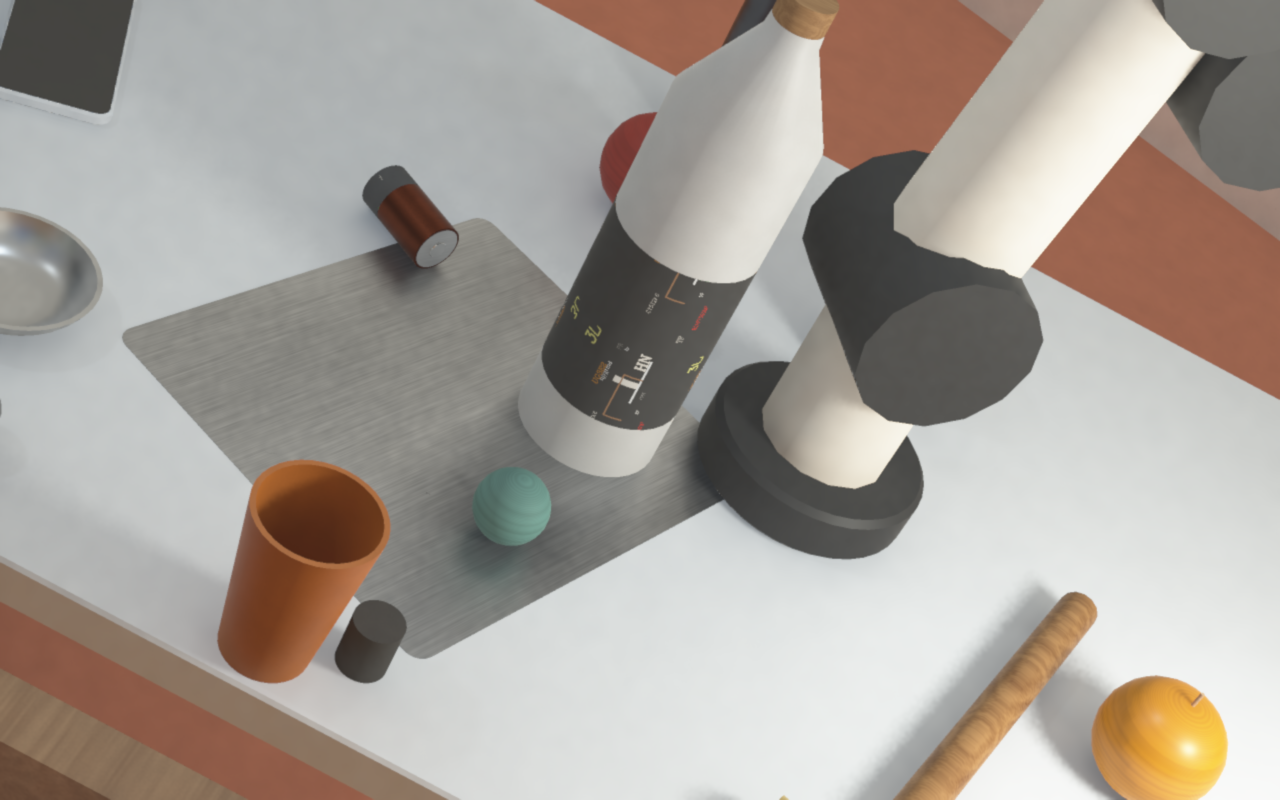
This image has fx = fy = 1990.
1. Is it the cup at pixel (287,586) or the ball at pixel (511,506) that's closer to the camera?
The cup sits closer.
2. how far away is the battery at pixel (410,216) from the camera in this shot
Roughly 1.219 meters.
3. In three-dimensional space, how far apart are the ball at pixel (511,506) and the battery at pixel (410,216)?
The distance is about 0.244 meters.
